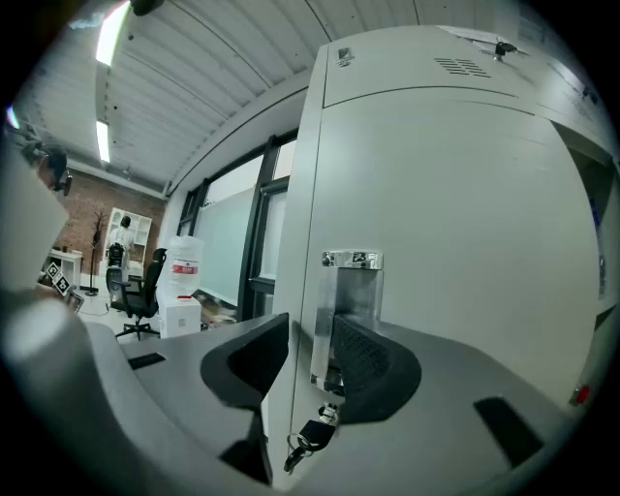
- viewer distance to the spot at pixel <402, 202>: 0.10 meters
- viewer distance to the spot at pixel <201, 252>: 1.08 meters
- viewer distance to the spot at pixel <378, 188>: 0.11 meters
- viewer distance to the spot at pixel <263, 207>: 1.31 meters
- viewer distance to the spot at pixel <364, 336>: 0.07 meters
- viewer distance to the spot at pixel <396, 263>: 0.10 meters
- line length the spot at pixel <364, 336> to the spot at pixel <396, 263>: 0.06 meters
